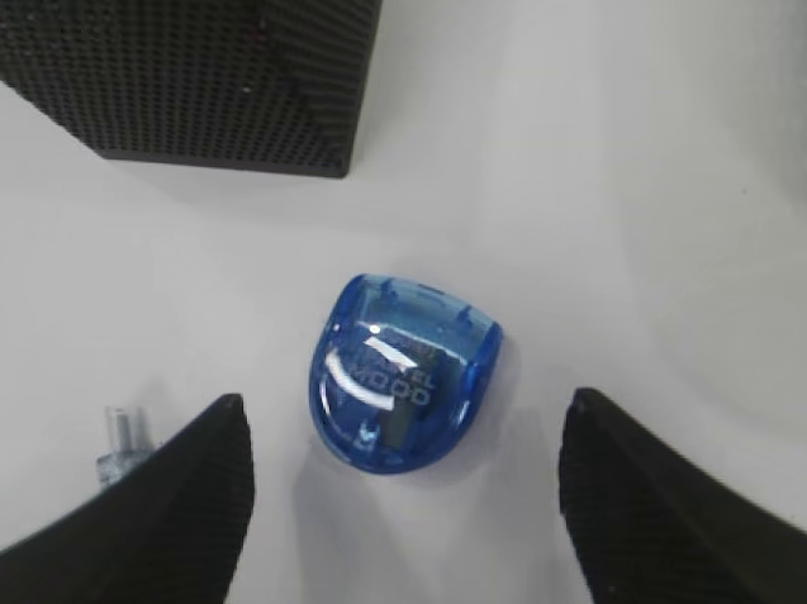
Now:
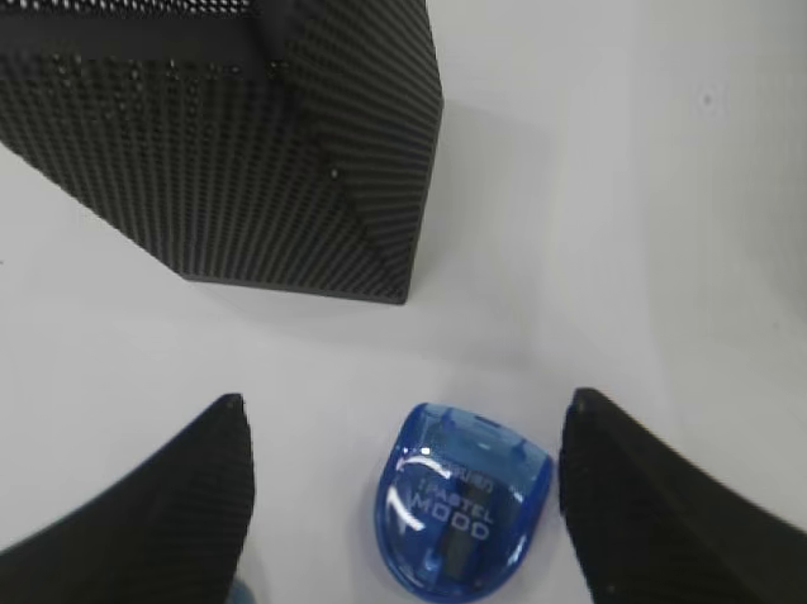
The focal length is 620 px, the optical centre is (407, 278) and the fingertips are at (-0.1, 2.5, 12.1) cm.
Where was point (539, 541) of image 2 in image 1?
[486, 404]
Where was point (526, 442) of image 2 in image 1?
[471, 309]
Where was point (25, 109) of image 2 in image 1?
out of view
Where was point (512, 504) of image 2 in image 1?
[455, 368]
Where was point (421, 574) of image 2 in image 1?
[358, 444]
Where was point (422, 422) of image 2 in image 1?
[360, 293]
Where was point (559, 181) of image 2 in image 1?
[516, 39]
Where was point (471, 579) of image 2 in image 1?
[412, 446]
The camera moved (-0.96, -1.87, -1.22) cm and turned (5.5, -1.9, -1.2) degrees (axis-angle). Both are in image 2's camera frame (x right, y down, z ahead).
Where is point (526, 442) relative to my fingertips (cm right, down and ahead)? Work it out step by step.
Match in image 1: (471, 309)
Lens distortion: small
With the camera's turn undone = (471, 309) rotated by (-5.5, 1.9, 1.2) degrees = (491, 371)
Disparity in y = 371 - 442 = -71 px
Pixels from centre = 371 - 278 = 93 px
Depth = (focal length × move down - pixels from centre × move ahead) / disparity = (620 × (-1.87) - 93 × (-1.22)) / (-71) = (-1159.4 - (-113.46)) / (-71) = -1045.94 / (-71) = 14.7 cm
Right of the camera = (x - centre x) × depth / focal length = (526 - 407) × 14.7 / 620 = 2.8 cm
Down from the camera = (y - centre y) × depth / focal length = (442 - 278) × 14.7 / 620 = 3.9 cm
From the fingertips = (right, down, depth) - fingertips = (2.8, 3.9, 14.7) - (-0.1, 2.5, 12.1) = (2.9, 1.4, 2.6) cm
Between the fingers? no
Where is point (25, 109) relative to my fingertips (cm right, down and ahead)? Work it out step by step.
Match in image 1: out of view, so can't triangulate
Depth ≈ 10.8 cm
Right of the camera = (x - centre x) × depth / focal length = (25 - 407) × 10.8 / 620 = -6.7 cm
Down from the camera = (y - centre y) × depth / focal length = (109 - 278) × 10.8 / 620 = -2.9 cm
From the fingertips = (right, down, depth) - fingertips = (-6.7, -2.9, 10.8) - (-0.1, 2.5, 12.1) = (-6.6, -5.4, -1.3) cm
Between the fingers? no
